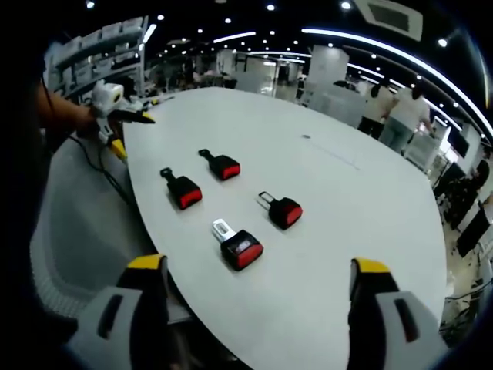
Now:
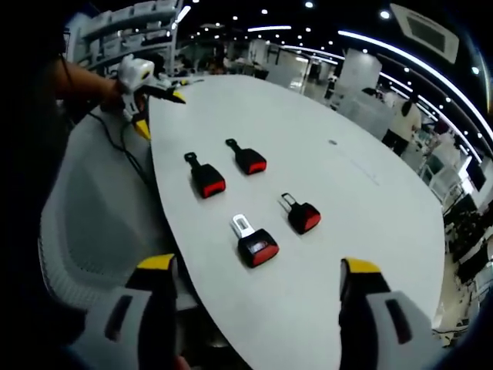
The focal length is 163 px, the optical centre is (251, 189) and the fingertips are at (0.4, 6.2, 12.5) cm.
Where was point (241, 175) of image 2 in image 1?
[216, 181]
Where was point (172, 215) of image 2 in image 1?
[153, 230]
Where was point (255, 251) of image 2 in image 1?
[238, 253]
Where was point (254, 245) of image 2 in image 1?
[237, 247]
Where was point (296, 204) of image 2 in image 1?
[275, 201]
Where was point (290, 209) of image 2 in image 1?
[269, 206]
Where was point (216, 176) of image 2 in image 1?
[192, 186]
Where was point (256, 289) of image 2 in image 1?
[247, 291]
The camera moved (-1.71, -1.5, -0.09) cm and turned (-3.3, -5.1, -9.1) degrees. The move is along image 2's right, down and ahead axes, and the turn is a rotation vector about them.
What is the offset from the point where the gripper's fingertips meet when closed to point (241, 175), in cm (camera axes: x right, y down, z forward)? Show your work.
Match in image 1: (216, 181)
Lens distortion: small
Without the rotation = (216, 181) rotated by (3.3, 5.1, 9.1) degrees = (233, 168)
Parallax in x = 233 - 241 = -8 px, too small to triangulate
Estimated depth ≈ 35.3 cm
Right of the camera = (x - centre x) * depth / focal length = (241 - 251) * 35.3 / 163 = -2.2 cm
Down from the camera = (y - centre y) * depth / focal length = (175 - 189) * 35.3 / 163 = -3.0 cm
Offset = (right, down, depth) - fingertips = (-2.2, -3.0, 35.3) - (0.4, 6.2, 12.5) = (-2.6, -9.2, 22.8) cm
Is that point where the fingertips would close? no
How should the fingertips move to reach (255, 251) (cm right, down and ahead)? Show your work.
Match in image 1: (238, 253)
Lens distortion: too large to triangulate
Estimated depth ≈ 21.4 cm
Right of the camera ≈ 0.5 cm
Down from the camera ≈ 8.6 cm
Offset = (right, down, depth) - fingertips = (0.5, 8.6, 21.4) - (0.4, 6.2, 12.5) = (0.1, 2.4, 8.9) cm
Is that point where the fingertips would close? no
